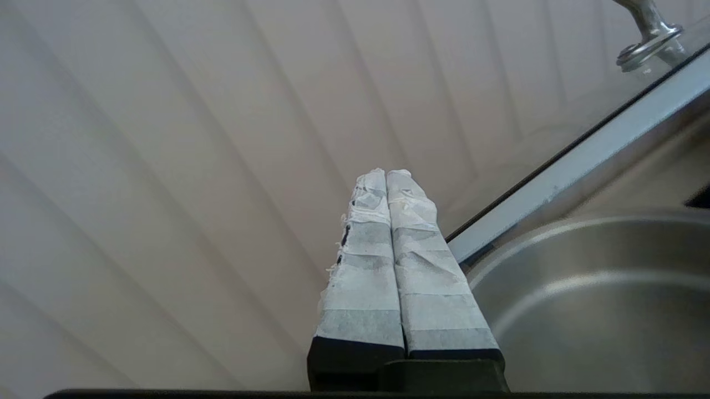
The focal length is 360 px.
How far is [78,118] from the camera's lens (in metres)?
0.276

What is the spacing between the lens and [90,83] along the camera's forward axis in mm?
273
